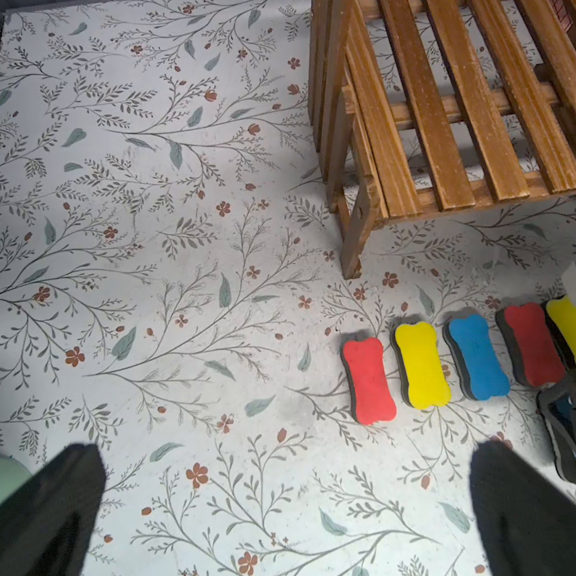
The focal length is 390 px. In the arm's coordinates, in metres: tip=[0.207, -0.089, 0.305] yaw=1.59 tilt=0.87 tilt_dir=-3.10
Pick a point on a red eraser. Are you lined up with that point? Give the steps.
Red eraser: at (371, 401)
Going straight down, the gripper lands at: (287, 428)
Offset right in the picture ≈ 0.076 m
Offset up in the picture ≈ 0.021 m
Picture right, in the arm's axes = (cos(yaw), sin(yaw)) = (cos(1.59), sin(1.59)) = (-0.019, 1.000)
Picture up, in the arm's axes = (-sin(yaw), cos(yaw)) = (-1.000, -0.019)
Move = offset right * picture right + offset up * picture up = 0.076 * (-0.019, 1.000) + 0.021 * (-1.000, -0.019) = (-0.022, 0.076) m
Goal = tip + move = (0.207, -0.089) + (-0.022, 0.076) = (0.185, -0.013) m
Length of the move = sqrt((-0.022)^2 + 0.076^2) = 0.079 m
Lined up (within 0.02 m)? 0.079 >= 0.02, so no
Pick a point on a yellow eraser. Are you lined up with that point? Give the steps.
Yellow eraser: at (426, 384)
Going straight down, the gripper lands at: (287, 428)
Offset right in the picture ≈ 0.127 m
Offset up in the picture ≈ 0.035 m
Picture right, in the arm's axes = (cos(yaw), sin(yaw)) = (cos(1.59), sin(1.59)) = (-0.019, 1.000)
Picture up, in the arm's axes = (-sin(yaw), cos(yaw)) = (-1.000, -0.019)
Move = offset right * picture right + offset up * picture up = 0.127 * (-0.019, 1.000) + 0.035 * (-1.000, -0.019) = (-0.037, 0.126) m
Goal = tip + move = (0.207, -0.089) + (-0.037, 0.126) = (0.170, 0.037) m
Length of the move = sqrt((-0.037)^2 + 0.126^2) = 0.131 m
Lined up (within 0.02 m)? 0.131 >= 0.02, so no
